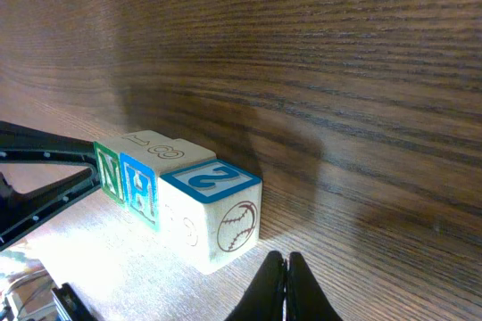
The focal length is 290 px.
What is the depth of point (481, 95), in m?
0.066
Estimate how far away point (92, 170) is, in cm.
15.8
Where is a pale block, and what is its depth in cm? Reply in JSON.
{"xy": [211, 192], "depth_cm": 10.3}
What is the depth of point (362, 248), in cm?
9.6
